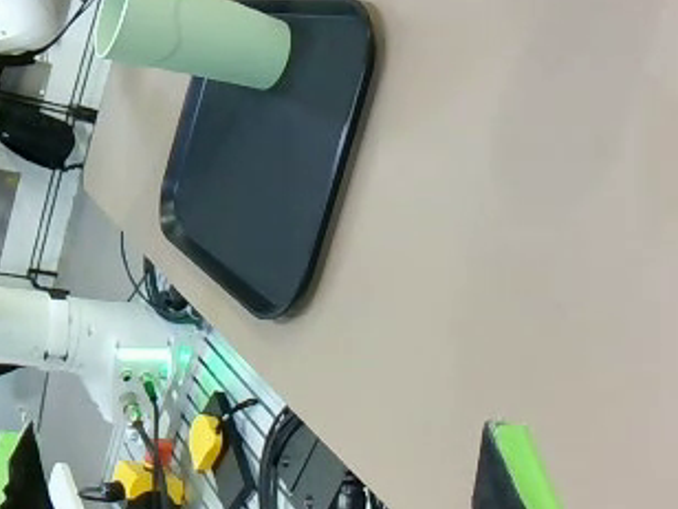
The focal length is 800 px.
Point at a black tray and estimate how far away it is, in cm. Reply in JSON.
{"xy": [260, 157], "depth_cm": 71.2}
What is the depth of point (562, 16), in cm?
41.7
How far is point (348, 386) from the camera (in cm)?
53.6
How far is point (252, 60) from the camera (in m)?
0.68
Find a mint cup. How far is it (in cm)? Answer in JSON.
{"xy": [161, 20], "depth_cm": 63.0}
